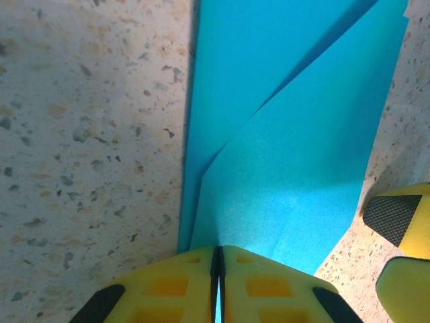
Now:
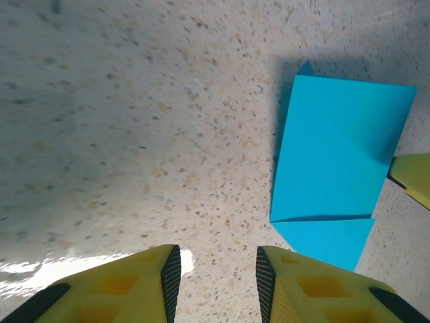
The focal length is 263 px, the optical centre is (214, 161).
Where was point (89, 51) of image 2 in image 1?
out of view
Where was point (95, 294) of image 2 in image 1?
on the gripper
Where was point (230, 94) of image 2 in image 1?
[86, 113]
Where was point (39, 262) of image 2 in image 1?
out of view
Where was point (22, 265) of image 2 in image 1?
out of view
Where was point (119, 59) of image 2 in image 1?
out of view
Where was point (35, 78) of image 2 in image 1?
out of view
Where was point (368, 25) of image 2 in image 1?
out of view
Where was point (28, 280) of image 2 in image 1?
out of view
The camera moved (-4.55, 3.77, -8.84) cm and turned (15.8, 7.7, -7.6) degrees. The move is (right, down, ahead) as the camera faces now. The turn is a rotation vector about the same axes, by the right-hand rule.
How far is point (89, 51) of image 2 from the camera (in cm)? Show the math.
In image 1: out of view, so can't triangulate
Depth by eye ≈ 10.5 cm
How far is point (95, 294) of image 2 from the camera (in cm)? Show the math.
In image 1: it moves with the camera, so can't triangulate
Depth by eye ≈ 6.0 cm
